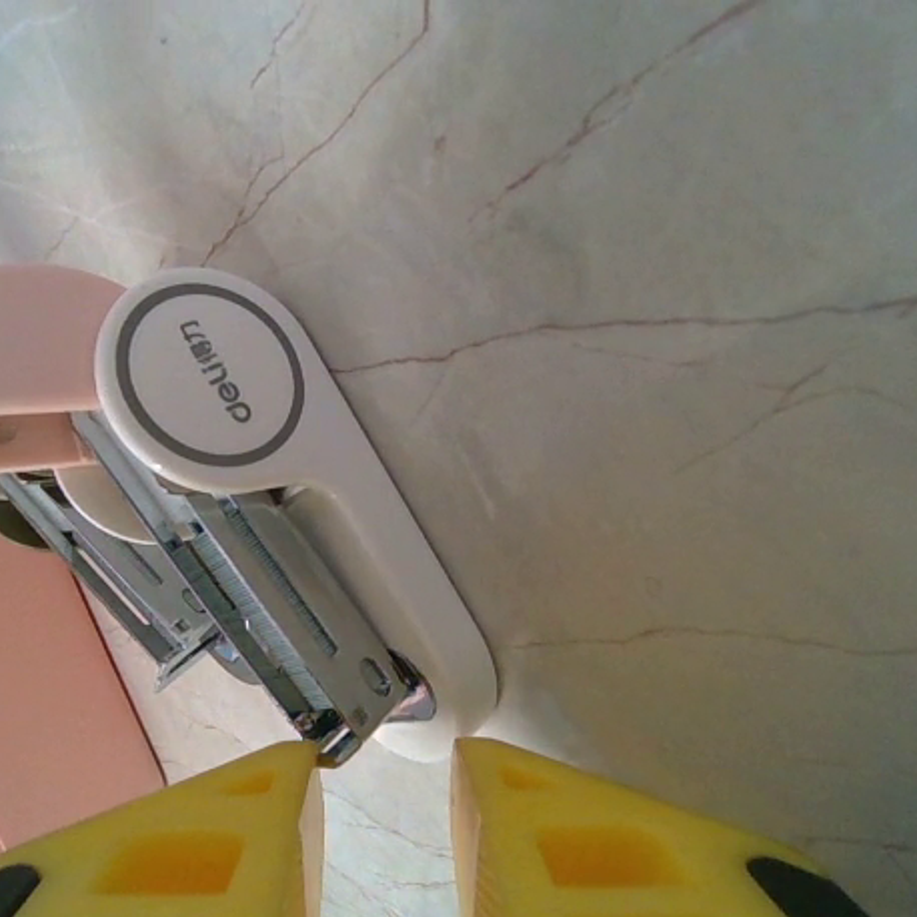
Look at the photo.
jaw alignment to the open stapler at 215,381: 1.9 cm to the left, 4.5 cm up
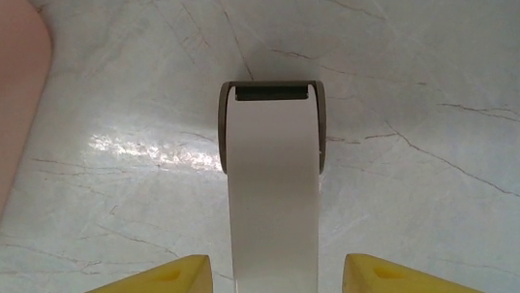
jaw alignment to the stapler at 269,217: 0.1 cm to the left, 1.3 cm up
